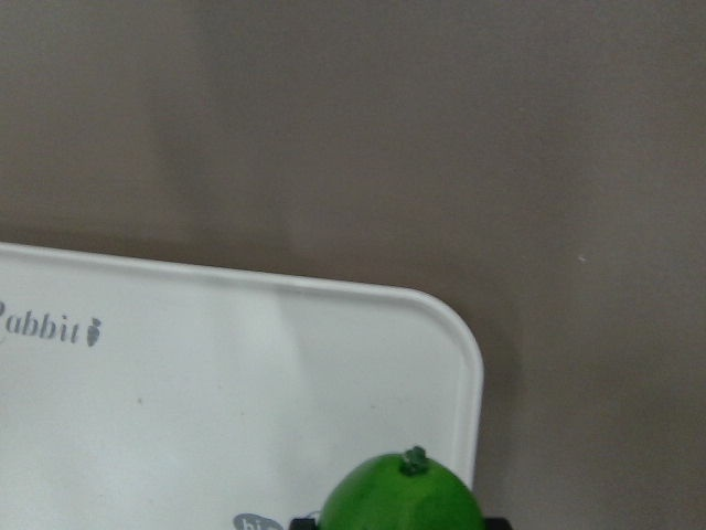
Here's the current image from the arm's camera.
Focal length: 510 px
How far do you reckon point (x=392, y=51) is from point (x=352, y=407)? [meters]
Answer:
I'd say 0.155 m.
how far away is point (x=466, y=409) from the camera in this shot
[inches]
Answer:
Roughly 8.5 in from the viewpoint.
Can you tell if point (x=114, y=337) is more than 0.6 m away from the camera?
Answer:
no
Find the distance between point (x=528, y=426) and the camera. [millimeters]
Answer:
It's about 220 mm away.
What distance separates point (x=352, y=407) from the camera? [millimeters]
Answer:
Roughly 235 mm from the viewpoint.
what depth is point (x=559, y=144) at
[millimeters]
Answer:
Close to 193 mm.
